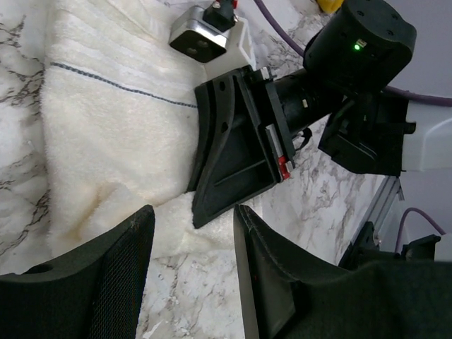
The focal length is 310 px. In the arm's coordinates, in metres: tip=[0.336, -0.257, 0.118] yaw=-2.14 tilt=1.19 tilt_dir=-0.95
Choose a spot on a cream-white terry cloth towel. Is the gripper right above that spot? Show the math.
Cream-white terry cloth towel: at (119, 109)
Going straight down, the gripper lands at: (99, 215)
Error right in the image ≈ 0.002 m
Error up in the image ≈ 0.077 m
Image right, in the arm's axes = (cos(yaw), sin(yaw)) = (cos(-2.14), sin(-2.14)) = (-0.539, -0.842)
Image up, in the arm's axes = (-sin(yaw), cos(yaw)) = (0.842, -0.539)
Move = error right · image right + error up · image up = 0.002 · (-0.539, -0.842) + 0.077 · (0.842, -0.539) = (0.064, -0.043) m
New position = tip + move = (0.336, -0.257) + (0.064, -0.043) = (0.400, -0.300) m
Length of the move = √(0.064² + (-0.043)²) = 0.077 m
Lined up (within 0.02 m)? 0.077 ≥ 0.02, so no
